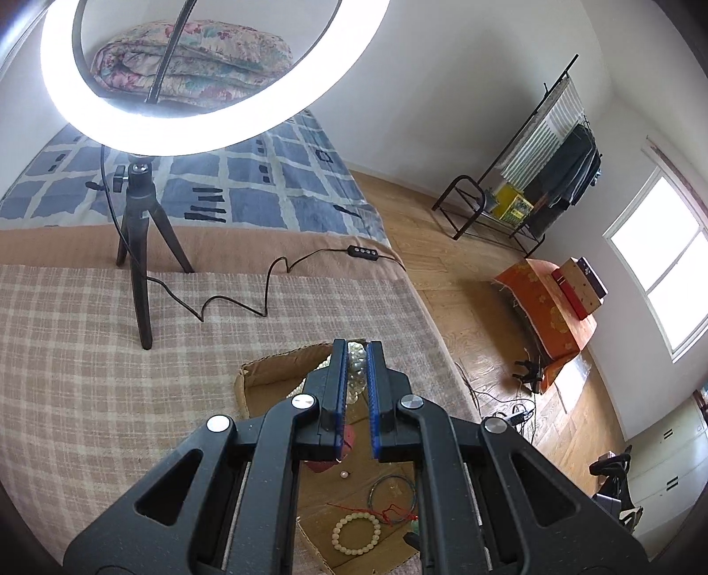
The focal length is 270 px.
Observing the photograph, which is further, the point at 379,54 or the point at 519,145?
the point at 519,145

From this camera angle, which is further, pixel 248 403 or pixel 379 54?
pixel 379 54

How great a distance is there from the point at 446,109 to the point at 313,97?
1.763 m

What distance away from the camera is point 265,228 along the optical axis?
48.7 cm

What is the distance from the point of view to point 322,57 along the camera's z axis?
0.448 feet

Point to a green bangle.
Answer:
[393, 493]

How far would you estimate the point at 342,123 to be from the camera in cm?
139.7

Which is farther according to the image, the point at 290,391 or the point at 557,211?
the point at 557,211

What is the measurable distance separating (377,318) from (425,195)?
1.862m

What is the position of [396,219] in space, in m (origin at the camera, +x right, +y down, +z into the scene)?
(0.235, -0.342, 1.520)

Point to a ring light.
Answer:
(177,124)

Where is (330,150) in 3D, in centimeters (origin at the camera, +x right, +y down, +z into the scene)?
(-9.2, -47.6, 92.8)

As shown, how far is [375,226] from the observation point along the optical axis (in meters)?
0.685

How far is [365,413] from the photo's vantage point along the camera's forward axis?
0.323 m

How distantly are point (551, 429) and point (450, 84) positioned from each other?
6.898 ft

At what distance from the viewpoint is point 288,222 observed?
53.3cm

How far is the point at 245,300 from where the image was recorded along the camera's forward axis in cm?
35.6

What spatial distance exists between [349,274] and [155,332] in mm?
338

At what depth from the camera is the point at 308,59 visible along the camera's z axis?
135 millimetres
